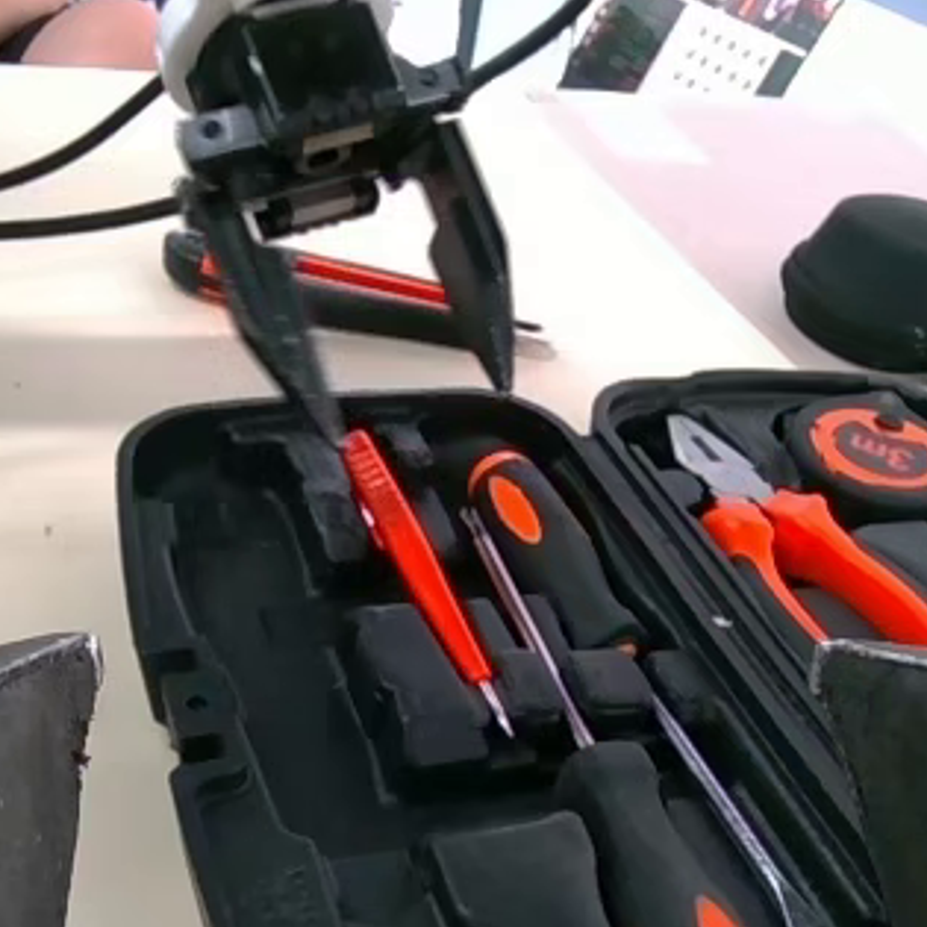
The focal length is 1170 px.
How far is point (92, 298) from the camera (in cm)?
43.6
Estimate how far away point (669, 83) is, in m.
1.039
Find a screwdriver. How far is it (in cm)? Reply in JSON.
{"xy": [669, 910], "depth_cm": 23.2}
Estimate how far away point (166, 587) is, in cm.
26.7
